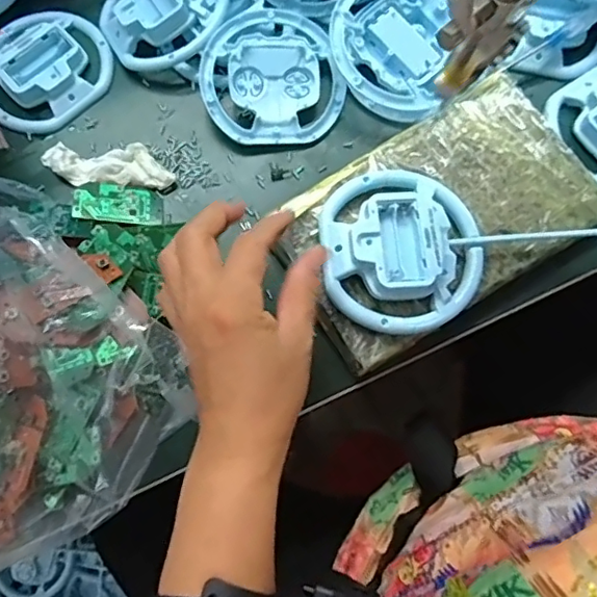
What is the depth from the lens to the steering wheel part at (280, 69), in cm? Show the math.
Edges: (198, 84), (345, 84)
Actual size parallel to the image plane ≈ 10.8 cm
Apparent size = 345 - 198 = 147 px
Focal length ≈ 580 px
Depth = focal length · actual size / apparent size = 580 · 10.8 / 147 = 42.6 cm
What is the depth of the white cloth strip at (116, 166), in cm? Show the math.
Edges: (41, 162), (167, 169)
Actual size parallel to the image plane ≈ 9.1 cm
Apparent size = √((167 - 41)² + (169 - 162)²) = 126 px
Depth = focal length · actual size / apparent size = 580 · 9.1 / 126 = 41.9 cm
